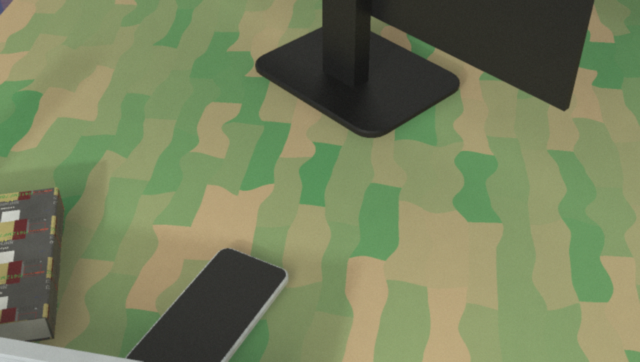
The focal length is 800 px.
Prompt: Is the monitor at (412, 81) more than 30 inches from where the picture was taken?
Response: yes

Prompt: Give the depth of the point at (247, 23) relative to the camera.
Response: 43.7 inches

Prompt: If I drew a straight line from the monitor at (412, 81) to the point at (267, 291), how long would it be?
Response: 14.7 inches

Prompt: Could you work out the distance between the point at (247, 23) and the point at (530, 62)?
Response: 18.1 inches

